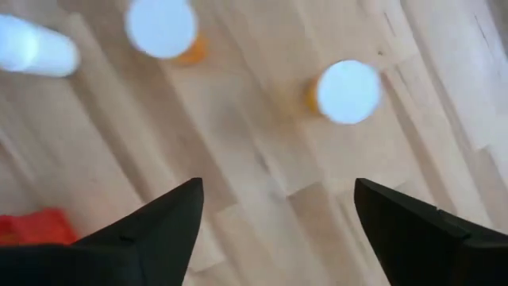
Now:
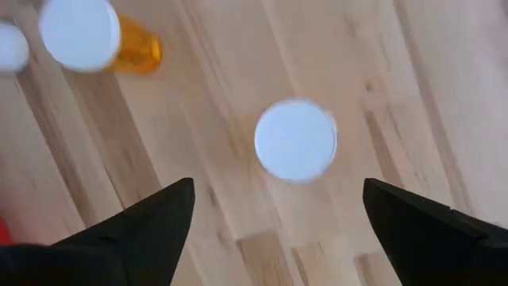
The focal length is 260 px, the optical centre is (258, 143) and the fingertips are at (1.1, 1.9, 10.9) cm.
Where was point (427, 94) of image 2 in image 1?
[425, 54]
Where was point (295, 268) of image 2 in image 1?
[338, 210]
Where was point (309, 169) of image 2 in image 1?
[360, 114]
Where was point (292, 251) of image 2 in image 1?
[335, 197]
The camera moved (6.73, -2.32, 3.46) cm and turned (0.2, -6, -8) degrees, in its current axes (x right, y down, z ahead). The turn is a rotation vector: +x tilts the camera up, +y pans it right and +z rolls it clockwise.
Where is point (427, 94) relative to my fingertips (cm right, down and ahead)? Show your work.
In image 1: (425, 54)
Lens distortion: small
Corrected for the turn = (425, 54) rotated by (-0.2, 6, 8) degrees = (478, 76)
Disparity in x = 478 − 427 = 51 px
Pixels from centre = 478 − 258 = 220 px
Depth = (focal length × move right − pixels from centre × move ahead) / disparity = (260 × 6.73 − 220 × 3.46) / 51 = (1749.8 − 761.2) / 51 = 988.6 / 51 = 19.4 cm
Right of the camera ≈ 12.8 cm
Down from the camera ≈ -3.7 cm
Offset = (right, down, depth) − fingertips = (12.8, -3.7, 19.4) − (1.1, 1.9, 10.9) = (11.7, -5.6, 8.5) cm
Would the fingertips close on that exact spot? no
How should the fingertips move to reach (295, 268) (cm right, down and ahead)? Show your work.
In image 1: (338, 210)
Lens distortion: small
Corrected for the turn = (338, 210) rotated by (-0.2, 6, 8) degrees = (358, 226)
Disparity in x = 358 − 295 = 63 px
Pixels from centre = 358 − 258 = 100 px
Depth = (focal length × move right − pixels from centre × move ahead) / disparity = (260 × 6.73 − 100 × 3.46) / 63 = (1749.8 − 346) / 63 = 1403.8 / 63 = 22.3 cm
Right of the camera = (x − centre x) × depth / focal length = (295 − 258) × 22.3 / 260 = 3.2 cm
Down from the camera = (y − centre y) × depth / focal length = (268 − 143) × 22.3 / 260 = 10.7 cm
Offset = (right, down, depth) − fingertips = (3.2, 10.7, 22.3) − (1.1, 1.9, 10.9) = (2.1, 8.8, 11.4) cm
Would the fingertips close on that exact spot? no
